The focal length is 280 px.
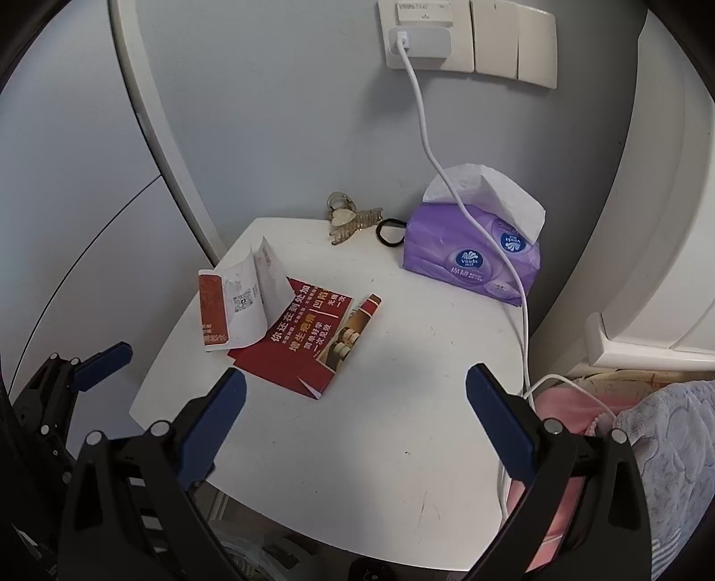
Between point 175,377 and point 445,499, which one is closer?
point 445,499

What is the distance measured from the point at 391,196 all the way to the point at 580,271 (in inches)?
9.54

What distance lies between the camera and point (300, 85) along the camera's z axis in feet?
0.690

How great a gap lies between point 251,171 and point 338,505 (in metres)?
0.373

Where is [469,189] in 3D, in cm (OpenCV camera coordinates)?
(9.1, -8.9, 19.9)

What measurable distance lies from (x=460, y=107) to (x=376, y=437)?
0.944 feet

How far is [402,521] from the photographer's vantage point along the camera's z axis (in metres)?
0.139

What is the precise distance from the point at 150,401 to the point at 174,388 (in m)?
0.036

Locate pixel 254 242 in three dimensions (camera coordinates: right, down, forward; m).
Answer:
(-0.135, -0.074, 0.337)

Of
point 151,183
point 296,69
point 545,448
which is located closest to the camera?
point 545,448

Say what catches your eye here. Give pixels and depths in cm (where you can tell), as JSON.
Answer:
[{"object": "curled paper", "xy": [241, 304], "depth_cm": 27.1}, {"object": "white charger cable", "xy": [447, 178]}, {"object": "nightstand", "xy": [402, 438], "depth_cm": 17.8}, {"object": "black hair tie", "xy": [391, 233]}, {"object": "leaflet", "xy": [304, 342], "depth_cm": 23.7}, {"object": "purple tissue pack", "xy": [473, 259], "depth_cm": 21.9}]

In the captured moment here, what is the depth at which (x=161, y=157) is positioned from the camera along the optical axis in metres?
0.279

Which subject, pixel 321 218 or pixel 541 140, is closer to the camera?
pixel 541 140

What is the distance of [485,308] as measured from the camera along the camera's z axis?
0.237 m

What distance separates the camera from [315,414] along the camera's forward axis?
0.645ft

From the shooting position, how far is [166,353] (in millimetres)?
243

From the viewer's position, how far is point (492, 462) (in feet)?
0.510

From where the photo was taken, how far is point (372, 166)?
10.92 inches
